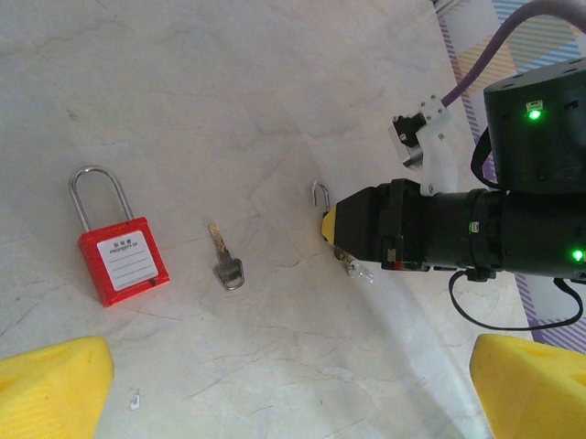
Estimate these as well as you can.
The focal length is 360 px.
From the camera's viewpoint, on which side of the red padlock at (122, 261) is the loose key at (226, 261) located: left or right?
Right.
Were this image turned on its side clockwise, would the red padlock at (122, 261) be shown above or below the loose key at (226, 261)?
Above.
